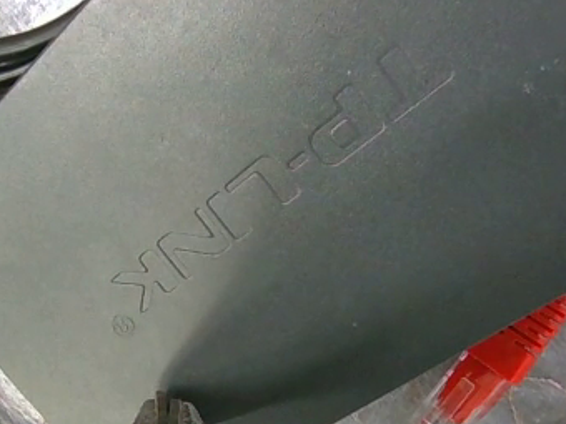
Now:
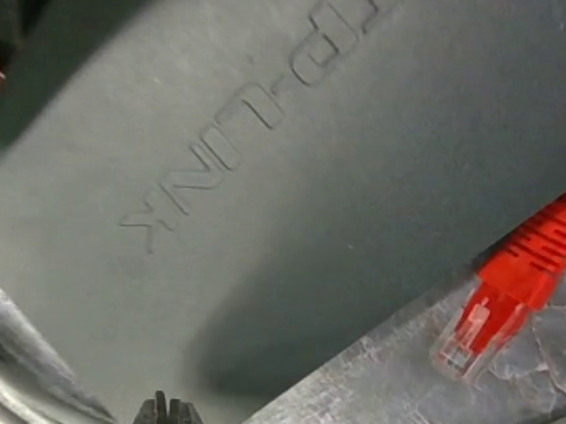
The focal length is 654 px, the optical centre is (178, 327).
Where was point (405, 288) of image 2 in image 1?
[407, 367]
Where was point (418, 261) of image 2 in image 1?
[423, 343]
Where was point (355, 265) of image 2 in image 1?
[359, 342]
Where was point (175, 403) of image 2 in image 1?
on the gripper
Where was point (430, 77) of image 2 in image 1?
[450, 169]
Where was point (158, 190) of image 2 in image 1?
[159, 253]
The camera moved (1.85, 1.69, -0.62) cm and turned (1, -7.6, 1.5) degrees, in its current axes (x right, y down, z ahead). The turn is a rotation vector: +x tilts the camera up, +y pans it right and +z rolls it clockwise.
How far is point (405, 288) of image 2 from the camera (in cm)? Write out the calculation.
Same point in image 1: (407, 367)
Lens distortion: small
Without the rotation = (407, 367) rotated by (-1, 7.6, -1.5) degrees = (511, 374)
Parallax in x = 511 - 405 = 106 px
Pixels from centre = 511 - 178 = 333 px
Depth = (focal length * move right - pixels from centre * move ahead) / parallax = (654 * 1.85 - 333 * (-0.62)) / 106 = (1209.9 - (-206.46)) / 106 = 1416.36 / 106 = 13.4 cm
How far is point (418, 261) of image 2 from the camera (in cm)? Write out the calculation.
Same point in image 1: (423, 343)
Lens distortion: small
Without the rotation = (423, 343) rotated by (-1, 7.6, -1.5) degrees = (528, 348)
Parallax in x = 528 - 418 = 110 px
Pixels from centre = 528 - 178 = 350 px
Depth = (focal length * move right - pixels from centre * move ahead) / parallax = (654 * 1.85 - 350 * (-0.62)) / 110 = (1209.9 - (-217)) / 110 = 1426.9 / 110 = 13.0 cm
